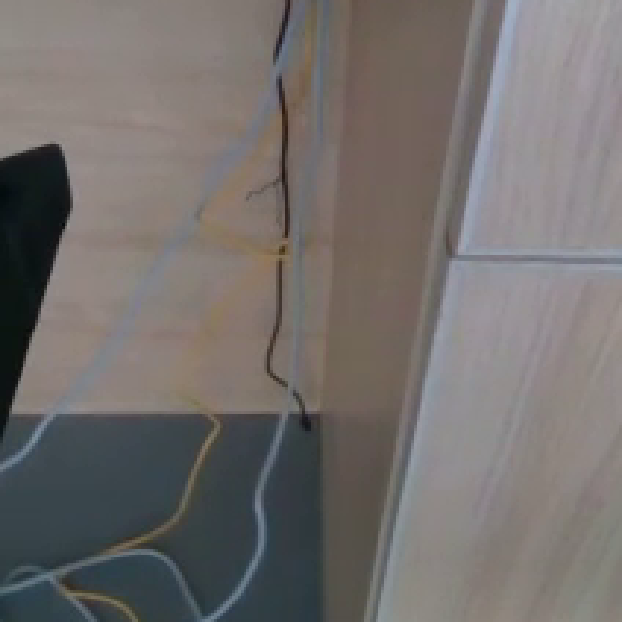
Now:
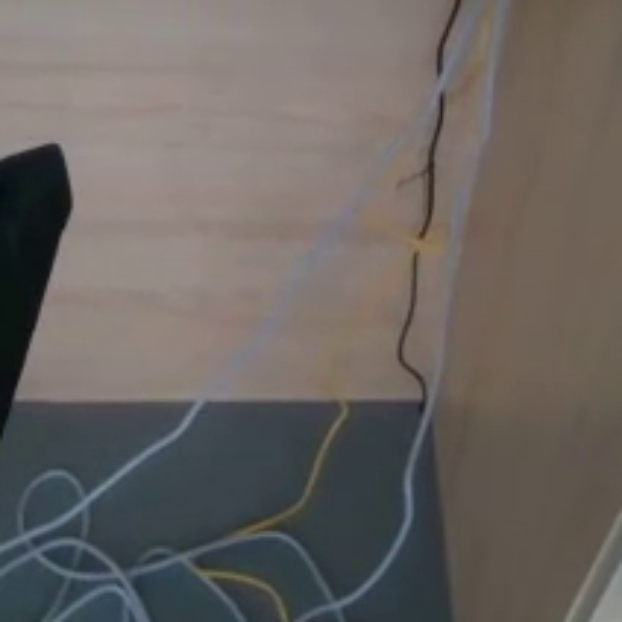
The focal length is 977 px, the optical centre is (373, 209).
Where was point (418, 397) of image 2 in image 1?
[292, 410]
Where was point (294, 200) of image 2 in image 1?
[153, 210]
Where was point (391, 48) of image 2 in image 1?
[234, 54]
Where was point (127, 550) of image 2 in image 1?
out of view
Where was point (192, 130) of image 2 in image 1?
[37, 138]
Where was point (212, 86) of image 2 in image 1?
[53, 93]
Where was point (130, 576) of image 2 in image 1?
out of view
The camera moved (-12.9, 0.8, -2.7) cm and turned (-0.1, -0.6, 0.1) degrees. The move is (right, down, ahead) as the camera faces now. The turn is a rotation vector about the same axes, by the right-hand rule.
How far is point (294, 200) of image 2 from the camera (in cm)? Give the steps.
Match in image 1: (153, 210)
Lens distortion: small
With the camera's turn undone = (153, 210) rotated by (0.1, 0.6, -0.1) degrees = (164, 209)
Disparity in x = 164 - 294 = -130 px
Pixels from centre = 164 - 373 = -209 px
Depth = (focal length * move right - pixels from centre * move ahead) / disparity = (977 * (-12.9) - (-209) * (-2.7)) / (-130) = (-12603.3 - 564.3) / (-130) = -13167.6 / (-130) = 101.3 cm
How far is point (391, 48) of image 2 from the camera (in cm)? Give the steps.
Match in image 1: (234, 54)
Lens distortion: small
With the camera's turn undone = (234, 54) rotated by (0.1, 0.6, -0.1) degrees = (244, 53)
Disparity in x = 244 - 391 = -147 px
Pixels from centre = 244 - 373 = -129 px
Depth = (focal length * move right - pixels from centre * move ahead) / disparity = (977 * (-12.9) - (-129) * (-2.7)) / (-147) = (-12603.3 - 348.3) / (-147) = -12951.6 / (-147) = 88.1 cm
